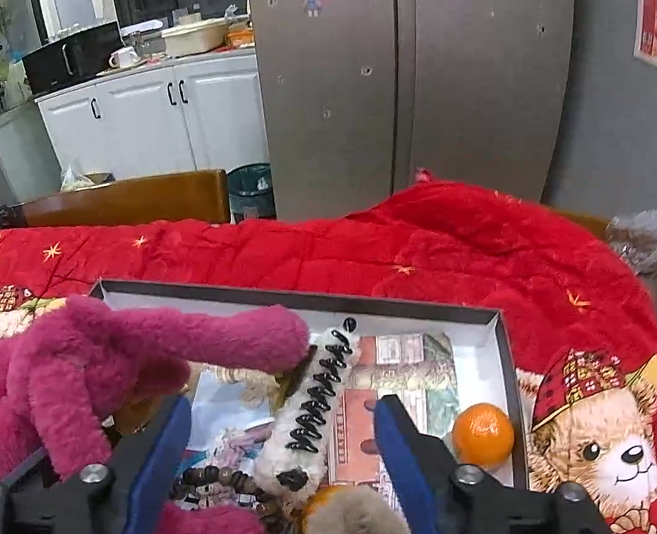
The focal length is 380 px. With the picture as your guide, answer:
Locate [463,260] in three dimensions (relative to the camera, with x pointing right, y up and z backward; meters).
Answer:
(0.124, 0.007, -0.330)

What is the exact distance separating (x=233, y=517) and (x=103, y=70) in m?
1.988

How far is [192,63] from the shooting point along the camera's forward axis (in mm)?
1323

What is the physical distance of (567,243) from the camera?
13.27 inches

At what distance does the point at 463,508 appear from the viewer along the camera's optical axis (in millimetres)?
67

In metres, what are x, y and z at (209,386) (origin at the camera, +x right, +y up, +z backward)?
(-0.079, -0.080, -0.235)

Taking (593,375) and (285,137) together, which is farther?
(285,137)

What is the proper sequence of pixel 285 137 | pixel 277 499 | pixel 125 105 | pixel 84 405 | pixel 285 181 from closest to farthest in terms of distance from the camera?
pixel 84 405 < pixel 277 499 < pixel 285 137 < pixel 285 181 < pixel 125 105

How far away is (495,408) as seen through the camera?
0.605ft

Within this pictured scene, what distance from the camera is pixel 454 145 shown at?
1037 mm

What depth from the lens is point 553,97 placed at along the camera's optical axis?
2.857 ft

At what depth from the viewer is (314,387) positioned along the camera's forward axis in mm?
201

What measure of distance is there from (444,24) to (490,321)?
0.905 m

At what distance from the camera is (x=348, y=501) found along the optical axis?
0.121m

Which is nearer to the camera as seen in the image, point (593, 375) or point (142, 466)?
point (142, 466)

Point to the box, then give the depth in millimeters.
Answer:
(503, 354), 223 millimeters

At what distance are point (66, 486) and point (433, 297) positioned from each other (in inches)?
11.19

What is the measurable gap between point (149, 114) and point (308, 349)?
1.654 m
